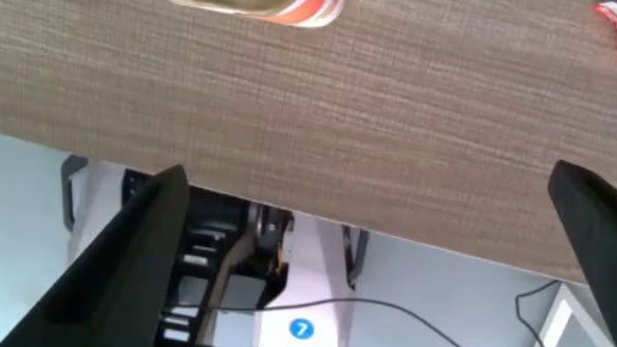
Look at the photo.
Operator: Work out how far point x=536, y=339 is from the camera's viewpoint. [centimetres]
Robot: 115.6
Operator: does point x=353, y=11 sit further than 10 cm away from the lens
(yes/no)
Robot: Yes.
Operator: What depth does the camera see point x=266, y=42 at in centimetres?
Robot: 25.5
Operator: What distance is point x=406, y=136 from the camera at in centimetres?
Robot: 25.7
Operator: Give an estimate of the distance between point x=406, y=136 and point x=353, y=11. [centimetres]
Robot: 7.3
